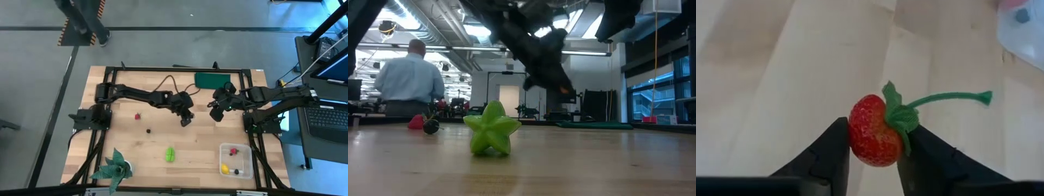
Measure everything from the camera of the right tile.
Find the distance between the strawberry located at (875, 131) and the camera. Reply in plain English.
The depth of the strawberry located at (875, 131) is 9.2 centimetres.
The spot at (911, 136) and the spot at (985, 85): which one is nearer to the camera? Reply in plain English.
Comparing the spot at (911, 136) and the spot at (985, 85), the smaller distance from the camera belongs to the spot at (911, 136).
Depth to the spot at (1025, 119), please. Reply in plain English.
Along the camera's viewing axis, the spot at (1025, 119) is 28.3 centimetres out.
